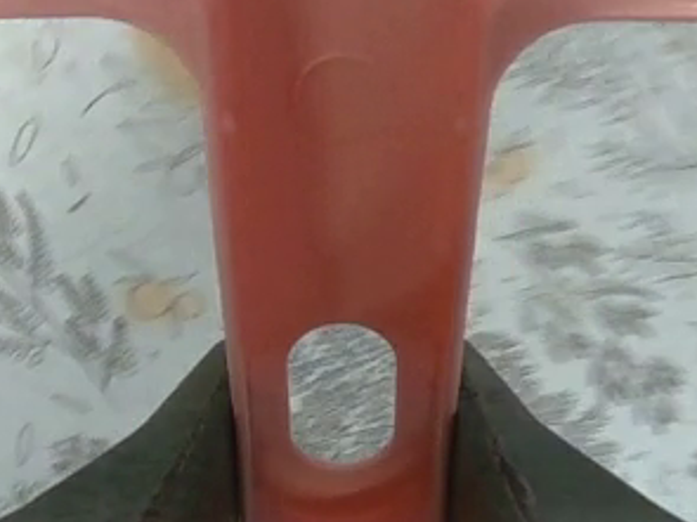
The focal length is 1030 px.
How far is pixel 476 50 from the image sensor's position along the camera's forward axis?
3.56 inches

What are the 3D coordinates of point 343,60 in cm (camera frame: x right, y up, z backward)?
(0.0, 1.8, -9.0)

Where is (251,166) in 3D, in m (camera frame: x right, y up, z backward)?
(-0.009, 0.009, -0.093)

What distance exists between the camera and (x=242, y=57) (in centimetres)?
8.9

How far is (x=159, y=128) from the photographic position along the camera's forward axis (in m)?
0.26

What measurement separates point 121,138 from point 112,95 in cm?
1.1

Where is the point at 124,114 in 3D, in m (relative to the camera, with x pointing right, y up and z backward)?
(-0.056, 0.036, -0.253)

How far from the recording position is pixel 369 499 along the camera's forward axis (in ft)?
0.39

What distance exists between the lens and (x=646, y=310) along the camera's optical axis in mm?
323

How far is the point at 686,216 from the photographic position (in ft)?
1.02

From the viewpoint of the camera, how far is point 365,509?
0.12 meters

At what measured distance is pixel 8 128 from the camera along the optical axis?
0.25 m

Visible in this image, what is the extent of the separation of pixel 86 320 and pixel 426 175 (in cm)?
19.9

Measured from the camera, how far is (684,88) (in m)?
0.29

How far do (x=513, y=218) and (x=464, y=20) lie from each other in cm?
21.0

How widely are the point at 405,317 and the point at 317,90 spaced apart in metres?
0.03

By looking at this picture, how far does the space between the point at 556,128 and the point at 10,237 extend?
0.15 meters

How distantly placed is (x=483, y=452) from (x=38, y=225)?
186 mm
